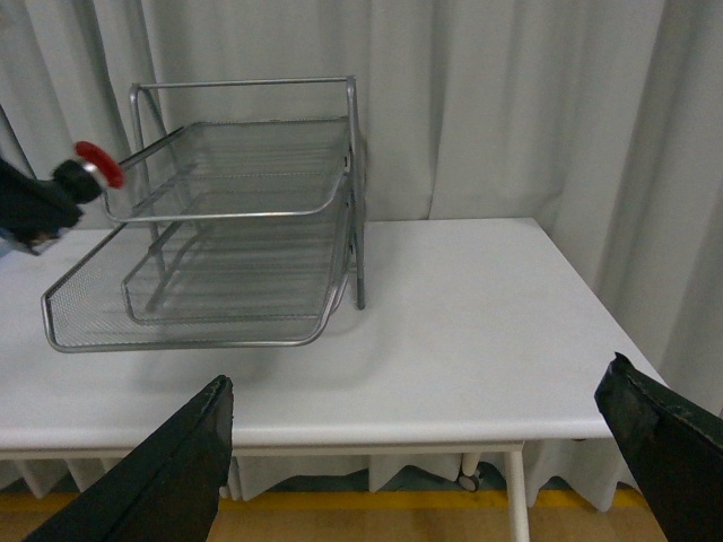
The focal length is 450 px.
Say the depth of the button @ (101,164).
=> 12.1 inches
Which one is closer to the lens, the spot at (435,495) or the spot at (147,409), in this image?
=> The spot at (147,409)
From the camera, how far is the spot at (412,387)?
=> 18.2 inches
